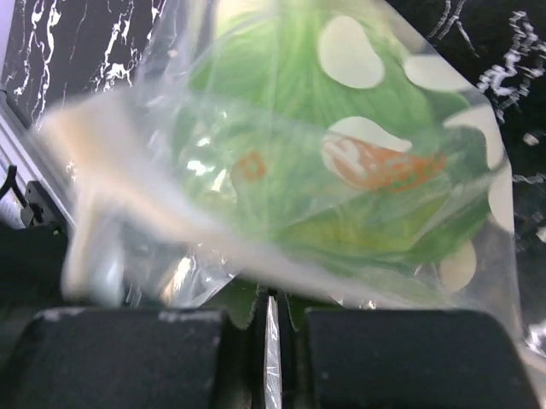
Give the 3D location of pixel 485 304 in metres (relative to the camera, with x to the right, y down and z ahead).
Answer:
(0.111, 0.051, 0.175)

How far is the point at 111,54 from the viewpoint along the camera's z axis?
0.336 metres

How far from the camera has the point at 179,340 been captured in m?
0.032

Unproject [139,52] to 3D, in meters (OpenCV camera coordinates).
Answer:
(-0.129, -0.148, 0.313)

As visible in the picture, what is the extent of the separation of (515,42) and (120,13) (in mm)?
331

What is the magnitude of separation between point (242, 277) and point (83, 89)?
369 millimetres

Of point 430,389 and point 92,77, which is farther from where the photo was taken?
point 92,77

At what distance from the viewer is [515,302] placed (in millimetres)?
174

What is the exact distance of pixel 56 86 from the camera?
0.398 meters

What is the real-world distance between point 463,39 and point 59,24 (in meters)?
0.425

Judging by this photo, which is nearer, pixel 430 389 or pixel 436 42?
pixel 430 389

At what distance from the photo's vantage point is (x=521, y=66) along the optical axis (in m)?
0.164

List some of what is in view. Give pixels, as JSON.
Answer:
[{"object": "zip-top bag", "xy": [257, 145]}, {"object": "fake food", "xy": [341, 200]}]

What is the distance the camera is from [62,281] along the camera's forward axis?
83 mm

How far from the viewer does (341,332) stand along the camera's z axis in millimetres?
33

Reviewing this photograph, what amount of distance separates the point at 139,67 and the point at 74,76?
0.385 ft

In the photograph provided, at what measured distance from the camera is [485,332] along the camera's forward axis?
33mm

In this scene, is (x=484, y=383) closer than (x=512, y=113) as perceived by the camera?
Yes
